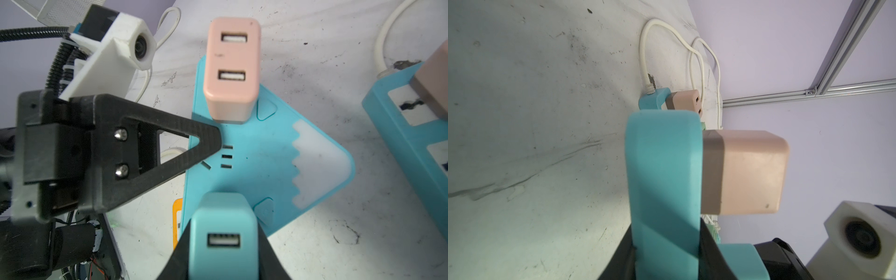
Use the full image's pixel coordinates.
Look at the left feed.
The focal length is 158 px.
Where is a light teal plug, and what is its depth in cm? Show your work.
Position in the image: (223, 237)
Edges: (190, 236), (257, 236)
Span in pixels = 257 - 190 = 67 px
True span ≈ 2.6 cm
Distance = focal length * true span / span in pixels = 158 * 2.6 / 67 = 6.1 cm
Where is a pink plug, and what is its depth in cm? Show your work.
Position in the image: (232, 67)
Edges: (205, 67), (259, 71)
Span in pixels = sqrt((259 - 205)^2 + (71 - 67)^2) = 54 px
True span ≈ 2.6 cm
Distance = focal length * true span / span in pixels = 158 * 2.6 / 54 = 7.6 cm
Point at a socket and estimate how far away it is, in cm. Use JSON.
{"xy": [254, 157], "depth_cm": 11.1}
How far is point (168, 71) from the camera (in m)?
0.368
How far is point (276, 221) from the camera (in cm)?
10.5
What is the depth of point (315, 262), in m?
0.156
